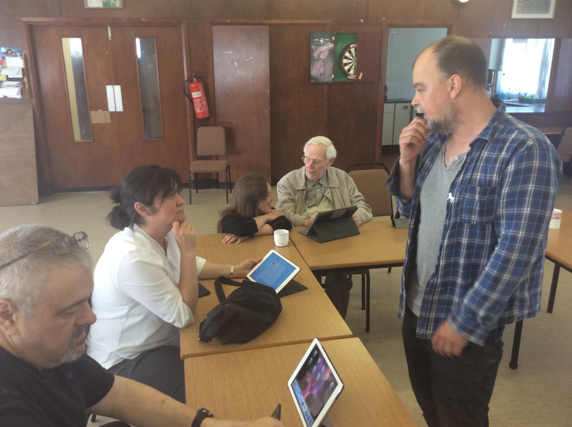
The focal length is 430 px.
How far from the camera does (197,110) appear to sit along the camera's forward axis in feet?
19.6

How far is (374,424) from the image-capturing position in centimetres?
115

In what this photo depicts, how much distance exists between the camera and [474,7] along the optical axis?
619cm

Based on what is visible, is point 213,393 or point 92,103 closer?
point 213,393

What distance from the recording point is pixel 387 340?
273 cm

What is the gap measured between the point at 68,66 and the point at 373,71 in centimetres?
427

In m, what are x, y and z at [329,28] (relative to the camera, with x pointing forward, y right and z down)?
(5.96, 0.61, -2.59)

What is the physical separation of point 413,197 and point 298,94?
493 centimetres

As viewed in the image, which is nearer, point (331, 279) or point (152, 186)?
point (152, 186)

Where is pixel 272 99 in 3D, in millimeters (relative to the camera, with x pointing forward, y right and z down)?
(6227, -199, -1667)

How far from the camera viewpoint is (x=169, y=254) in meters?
1.94

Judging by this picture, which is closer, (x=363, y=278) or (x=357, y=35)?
(x=363, y=278)

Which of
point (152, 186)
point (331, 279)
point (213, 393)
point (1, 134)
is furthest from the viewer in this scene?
point (1, 134)

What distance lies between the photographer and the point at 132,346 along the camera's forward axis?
1.66 m

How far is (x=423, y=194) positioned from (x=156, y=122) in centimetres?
539

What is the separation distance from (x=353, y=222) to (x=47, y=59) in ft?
17.2

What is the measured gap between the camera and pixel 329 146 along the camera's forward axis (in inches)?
117

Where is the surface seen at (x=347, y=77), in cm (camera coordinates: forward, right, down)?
(622, 90, -199)

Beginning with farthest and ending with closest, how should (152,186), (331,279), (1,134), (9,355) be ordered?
(1,134) → (331,279) → (152,186) → (9,355)

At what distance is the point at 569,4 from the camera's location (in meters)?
6.31

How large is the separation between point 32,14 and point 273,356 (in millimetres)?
6077

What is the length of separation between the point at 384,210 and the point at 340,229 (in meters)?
0.99

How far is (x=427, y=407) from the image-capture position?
1698mm
